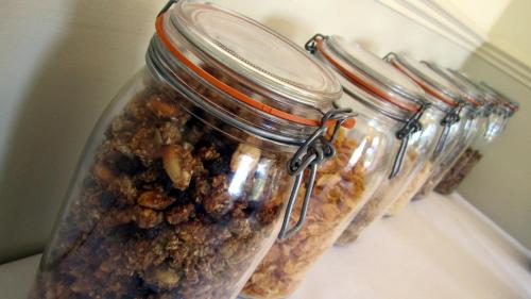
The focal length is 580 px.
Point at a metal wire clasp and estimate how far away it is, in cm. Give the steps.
Pixel: (311, 164)
Edge pixels: (279, 238), (336, 109)
Apparent span = √((336 - 279)² + (238 - 109)²) = 141 px
True span ≈ 7.5 cm
Depth = focal length · true span / apparent span = 580 · 7.5 / 141 = 30.9 cm
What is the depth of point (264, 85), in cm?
28.7
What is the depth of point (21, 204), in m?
0.38
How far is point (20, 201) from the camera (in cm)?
38.1
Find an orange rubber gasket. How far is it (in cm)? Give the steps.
Pixel: (234, 90)
Edge pixels: (155, 27), (353, 127)
Apparent span = √((353 - 155)² + (127 - 27)²) = 222 px
True span ≈ 10.8 cm
Depth = focal length · true span / apparent span = 580 · 10.8 / 222 = 28.2 cm
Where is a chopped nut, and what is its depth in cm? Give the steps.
Pixel: (177, 165)
Edge pixels: (171, 146), (185, 188)
Apparent span = √((185 - 171)² + (188 - 146)²) = 44 px
True span ≈ 2.3 cm
Depth = focal length · true span / apparent span = 580 · 2.3 / 44 = 30.3 cm
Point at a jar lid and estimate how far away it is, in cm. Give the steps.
Pixel: (371, 72)
Edge pixels: (317, 38), (421, 104)
Apparent span = √((421 - 317)² + (104 - 38)²) = 123 px
True span ≈ 8.9 cm
Depth = focal length · true span / apparent span = 580 · 8.9 / 123 = 42.0 cm
